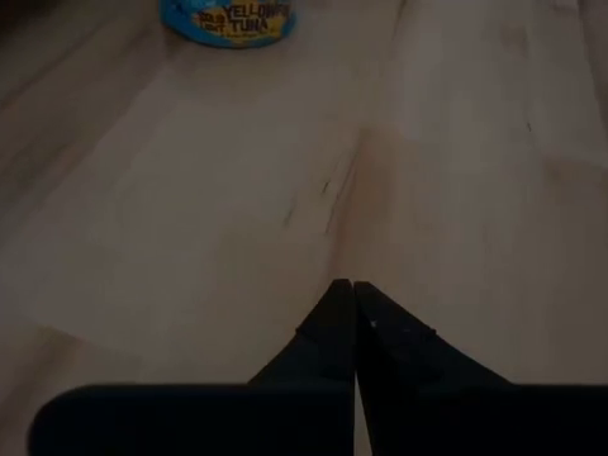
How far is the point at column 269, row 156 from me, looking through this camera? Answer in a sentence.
The point at column 269, row 156 is at a depth of 18.9 centimeters.

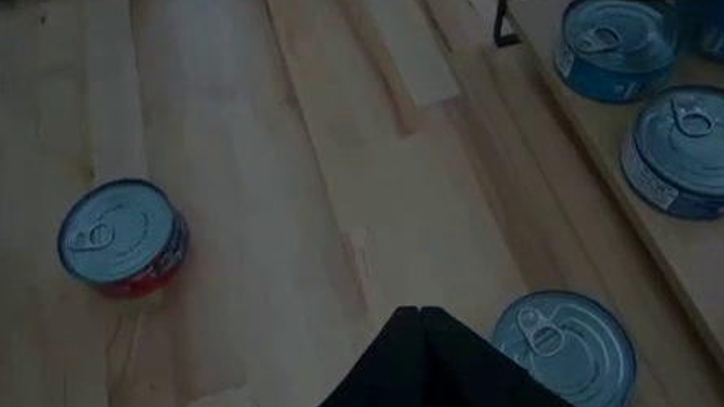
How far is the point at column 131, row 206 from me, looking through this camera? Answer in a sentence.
The point at column 131, row 206 is at a depth of 39.2 centimeters.

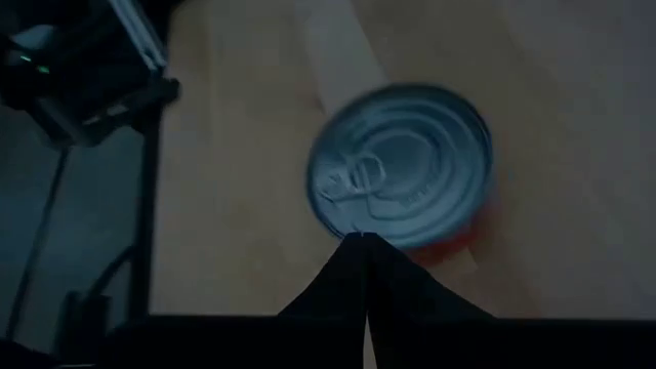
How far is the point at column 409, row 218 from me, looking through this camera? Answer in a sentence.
The point at column 409, row 218 is at a depth of 13.7 centimeters.

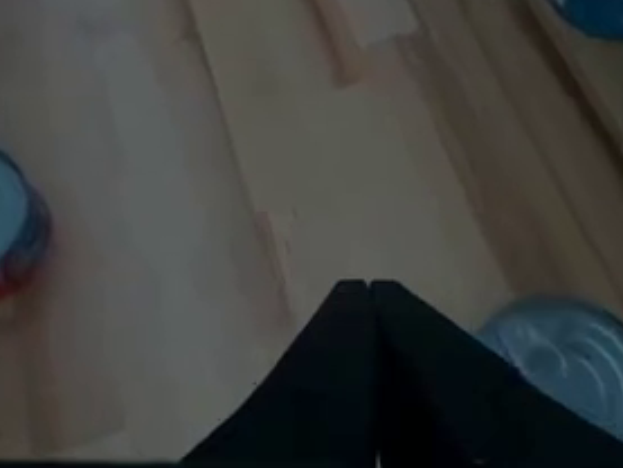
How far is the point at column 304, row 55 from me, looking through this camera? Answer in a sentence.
The point at column 304, row 55 is at a depth of 45.2 centimeters.

